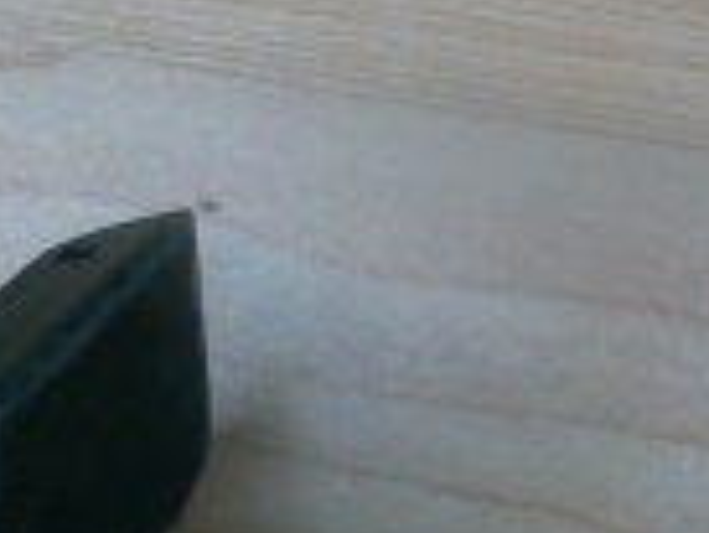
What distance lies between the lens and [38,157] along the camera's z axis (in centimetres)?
12.3

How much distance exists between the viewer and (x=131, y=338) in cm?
8.4

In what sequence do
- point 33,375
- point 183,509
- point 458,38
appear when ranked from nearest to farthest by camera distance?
point 33,375, point 183,509, point 458,38

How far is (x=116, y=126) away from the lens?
0.124m

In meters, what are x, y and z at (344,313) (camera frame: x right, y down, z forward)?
(-0.001, 0.004, 0.110)

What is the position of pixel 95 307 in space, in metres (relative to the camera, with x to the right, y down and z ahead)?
(-0.017, 0.003, 0.081)

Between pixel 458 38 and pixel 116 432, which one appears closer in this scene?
pixel 116 432

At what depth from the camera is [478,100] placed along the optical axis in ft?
0.388

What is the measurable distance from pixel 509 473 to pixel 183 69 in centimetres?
5.7

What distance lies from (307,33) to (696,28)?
0.043 m

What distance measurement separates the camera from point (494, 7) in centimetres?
12.3

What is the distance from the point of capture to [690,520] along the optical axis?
0.096 metres

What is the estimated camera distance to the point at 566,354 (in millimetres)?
104

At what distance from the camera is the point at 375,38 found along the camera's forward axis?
0.124 metres

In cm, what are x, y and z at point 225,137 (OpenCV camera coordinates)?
(-1.3, -1.4, 12.1)

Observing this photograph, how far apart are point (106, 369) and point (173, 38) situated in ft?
0.189

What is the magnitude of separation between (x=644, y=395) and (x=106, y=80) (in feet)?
0.219

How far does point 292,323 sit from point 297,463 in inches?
0.54

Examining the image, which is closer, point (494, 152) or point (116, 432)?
point (116, 432)

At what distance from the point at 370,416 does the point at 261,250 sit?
0.068ft

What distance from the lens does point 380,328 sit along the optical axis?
109 millimetres

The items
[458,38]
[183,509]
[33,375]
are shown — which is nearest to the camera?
[33,375]
